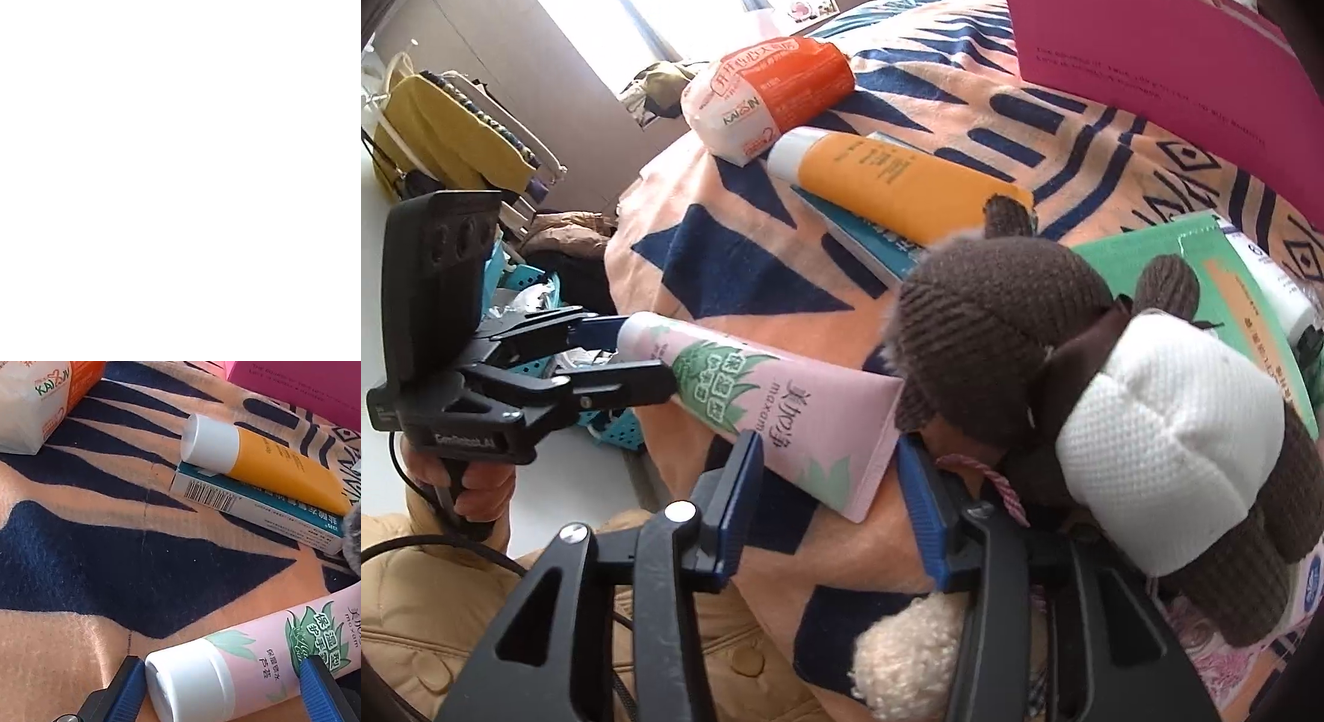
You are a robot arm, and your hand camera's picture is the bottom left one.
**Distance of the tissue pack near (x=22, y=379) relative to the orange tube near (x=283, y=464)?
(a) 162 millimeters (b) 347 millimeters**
a

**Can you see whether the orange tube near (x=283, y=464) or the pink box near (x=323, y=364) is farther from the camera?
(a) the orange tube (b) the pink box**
b

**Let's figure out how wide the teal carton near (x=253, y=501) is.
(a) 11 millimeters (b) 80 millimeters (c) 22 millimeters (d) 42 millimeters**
c

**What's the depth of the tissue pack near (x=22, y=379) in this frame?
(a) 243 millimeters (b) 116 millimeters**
b

